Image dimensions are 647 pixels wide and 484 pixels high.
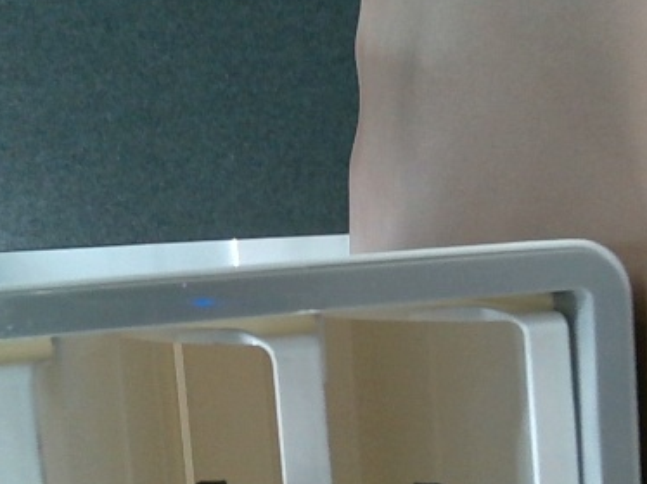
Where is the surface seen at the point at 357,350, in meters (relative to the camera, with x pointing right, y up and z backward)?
(0.009, -0.030, -0.184)

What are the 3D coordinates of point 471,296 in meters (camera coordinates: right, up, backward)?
(0.036, -0.013, -0.161)

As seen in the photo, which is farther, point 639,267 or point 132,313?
point 639,267

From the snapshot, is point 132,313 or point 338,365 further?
point 338,365

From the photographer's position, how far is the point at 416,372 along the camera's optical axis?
19.4 centimetres

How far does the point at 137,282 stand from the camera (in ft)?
0.491

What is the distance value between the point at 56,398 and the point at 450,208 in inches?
8.62

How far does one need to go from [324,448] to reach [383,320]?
3.8 cm

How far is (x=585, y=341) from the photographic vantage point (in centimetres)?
17.0

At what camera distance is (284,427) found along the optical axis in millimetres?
159

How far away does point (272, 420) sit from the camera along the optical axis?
161 millimetres

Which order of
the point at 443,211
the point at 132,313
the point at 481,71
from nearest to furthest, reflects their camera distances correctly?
the point at 132,313, the point at 481,71, the point at 443,211

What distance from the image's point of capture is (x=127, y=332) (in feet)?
0.498

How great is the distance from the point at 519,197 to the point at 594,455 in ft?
0.354

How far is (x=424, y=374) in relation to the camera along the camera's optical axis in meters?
0.193

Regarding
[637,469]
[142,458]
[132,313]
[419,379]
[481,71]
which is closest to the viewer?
[132,313]

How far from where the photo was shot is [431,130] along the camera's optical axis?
35.5 centimetres

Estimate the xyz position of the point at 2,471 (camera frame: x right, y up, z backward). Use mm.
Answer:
(-72, -52, -151)

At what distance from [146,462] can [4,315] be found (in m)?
0.096

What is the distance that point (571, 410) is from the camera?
0.171 meters

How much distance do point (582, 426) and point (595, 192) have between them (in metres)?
0.069

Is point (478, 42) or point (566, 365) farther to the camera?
point (478, 42)

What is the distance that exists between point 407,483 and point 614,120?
0.120 m
